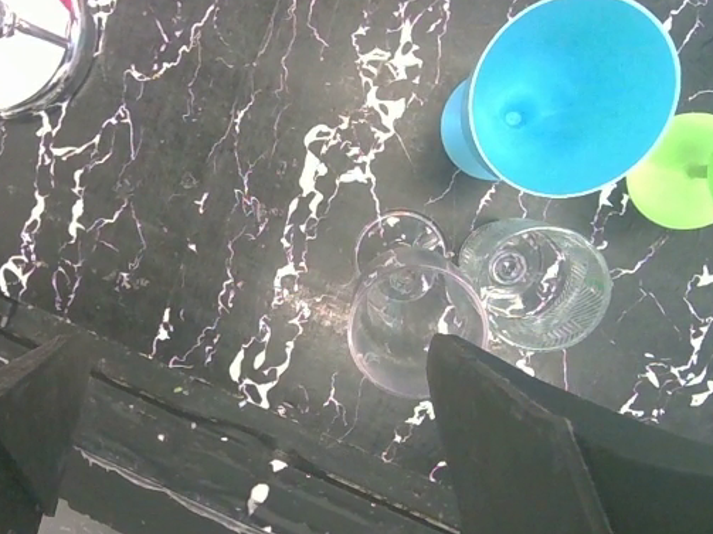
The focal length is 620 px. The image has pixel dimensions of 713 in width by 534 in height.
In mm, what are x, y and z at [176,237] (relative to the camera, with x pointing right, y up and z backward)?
(-138, 23, -455)

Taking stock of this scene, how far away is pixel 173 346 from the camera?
0.468 m

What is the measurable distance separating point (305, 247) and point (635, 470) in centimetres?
38.8

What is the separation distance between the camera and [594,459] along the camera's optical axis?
8.1 cm

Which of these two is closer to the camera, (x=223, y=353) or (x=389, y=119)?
(x=389, y=119)

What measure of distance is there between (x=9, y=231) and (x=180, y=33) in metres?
0.209

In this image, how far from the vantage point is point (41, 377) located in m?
0.111

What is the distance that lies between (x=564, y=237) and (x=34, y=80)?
1.220ft

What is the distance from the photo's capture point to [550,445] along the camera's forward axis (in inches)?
3.57

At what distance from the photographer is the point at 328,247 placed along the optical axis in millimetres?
452

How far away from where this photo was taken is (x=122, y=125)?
0.444 meters

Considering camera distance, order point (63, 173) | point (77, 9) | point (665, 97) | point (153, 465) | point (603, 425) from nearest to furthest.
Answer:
point (603, 425), point (665, 97), point (77, 9), point (63, 173), point (153, 465)

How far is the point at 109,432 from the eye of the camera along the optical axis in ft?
1.584

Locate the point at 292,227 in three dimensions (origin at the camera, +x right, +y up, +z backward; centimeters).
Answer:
(-4.8, 2.9, -45.1)

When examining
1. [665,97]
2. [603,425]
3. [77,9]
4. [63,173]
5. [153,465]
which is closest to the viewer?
[603,425]

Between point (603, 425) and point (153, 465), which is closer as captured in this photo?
point (603, 425)

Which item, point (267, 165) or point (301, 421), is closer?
point (267, 165)

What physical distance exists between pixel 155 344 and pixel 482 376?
0.398 m

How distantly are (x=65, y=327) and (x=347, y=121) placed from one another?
0.278 metres

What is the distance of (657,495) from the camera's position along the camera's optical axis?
68mm

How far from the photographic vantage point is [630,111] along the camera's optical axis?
293mm

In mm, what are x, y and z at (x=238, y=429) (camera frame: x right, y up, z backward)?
(-94, -129, -479)

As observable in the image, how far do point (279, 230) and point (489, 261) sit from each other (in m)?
0.170
